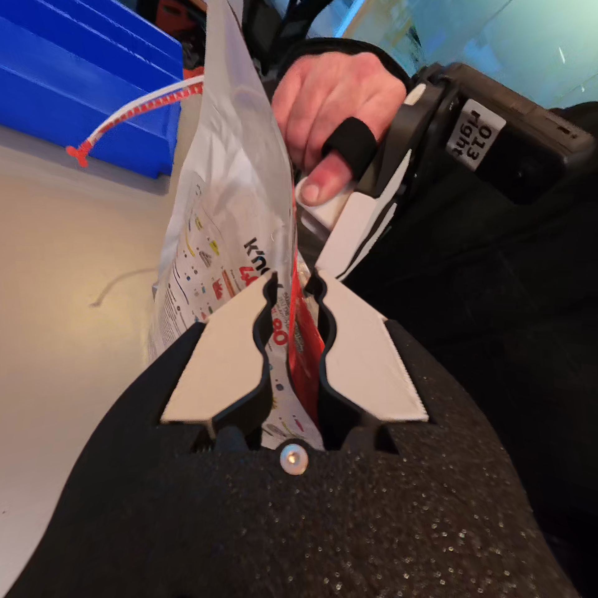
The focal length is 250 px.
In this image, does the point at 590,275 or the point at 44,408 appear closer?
the point at 590,275

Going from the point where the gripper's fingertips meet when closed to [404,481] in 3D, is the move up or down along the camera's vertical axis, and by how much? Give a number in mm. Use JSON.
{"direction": "down", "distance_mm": 50}

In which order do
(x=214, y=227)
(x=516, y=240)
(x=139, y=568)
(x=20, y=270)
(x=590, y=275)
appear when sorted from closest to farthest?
(x=139, y=568) < (x=214, y=227) < (x=590, y=275) < (x=516, y=240) < (x=20, y=270)

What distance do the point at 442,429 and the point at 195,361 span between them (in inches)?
2.77

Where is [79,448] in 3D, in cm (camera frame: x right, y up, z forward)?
(-24.6, -16.8, 28.2)

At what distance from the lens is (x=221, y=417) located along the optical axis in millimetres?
63

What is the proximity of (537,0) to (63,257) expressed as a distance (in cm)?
284.2

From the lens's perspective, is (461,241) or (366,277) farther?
(366,277)

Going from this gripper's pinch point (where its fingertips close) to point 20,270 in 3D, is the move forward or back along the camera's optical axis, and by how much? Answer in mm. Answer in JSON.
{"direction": "forward", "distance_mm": 145}

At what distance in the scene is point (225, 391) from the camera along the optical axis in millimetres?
69

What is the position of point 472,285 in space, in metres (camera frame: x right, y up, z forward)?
(0.183, 0.014, 0.264)

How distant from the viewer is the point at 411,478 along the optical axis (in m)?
0.048

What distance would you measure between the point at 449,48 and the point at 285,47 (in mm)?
1394

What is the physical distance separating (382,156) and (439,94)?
0.158 ft

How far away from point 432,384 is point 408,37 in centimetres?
420.1

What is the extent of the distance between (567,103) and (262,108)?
7.756 ft

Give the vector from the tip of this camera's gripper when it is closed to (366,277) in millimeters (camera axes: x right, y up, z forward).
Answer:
(99, 17, 217)

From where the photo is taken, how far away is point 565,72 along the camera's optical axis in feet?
4.694

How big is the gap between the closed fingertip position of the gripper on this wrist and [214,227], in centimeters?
7.7

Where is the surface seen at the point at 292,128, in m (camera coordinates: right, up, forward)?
(-0.004, 0.118, 0.173)

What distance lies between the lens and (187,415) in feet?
0.208

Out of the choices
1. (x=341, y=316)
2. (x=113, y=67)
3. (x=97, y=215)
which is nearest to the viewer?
(x=341, y=316)

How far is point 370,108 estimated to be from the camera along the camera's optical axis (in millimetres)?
153

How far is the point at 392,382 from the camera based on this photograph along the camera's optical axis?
0.234 ft

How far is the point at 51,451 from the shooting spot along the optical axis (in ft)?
0.883

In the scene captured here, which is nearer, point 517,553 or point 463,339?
point 517,553

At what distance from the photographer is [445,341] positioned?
0.892ft
